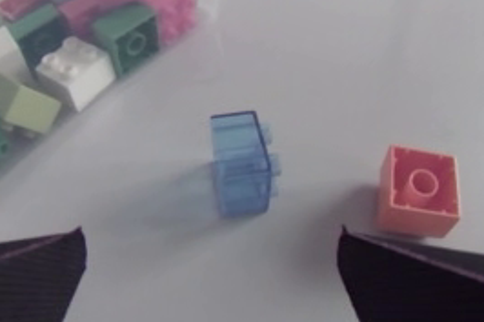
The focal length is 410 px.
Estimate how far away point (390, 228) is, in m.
0.159
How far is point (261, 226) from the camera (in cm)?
16.9
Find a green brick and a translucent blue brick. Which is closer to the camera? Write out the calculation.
Green brick: at (124, 28), depth ≈ 20.7 cm
Translucent blue brick: at (246, 166), depth ≈ 15.4 cm
Depths: 15.4 < 20.7
Closer to the camera: translucent blue brick
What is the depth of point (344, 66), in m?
0.228
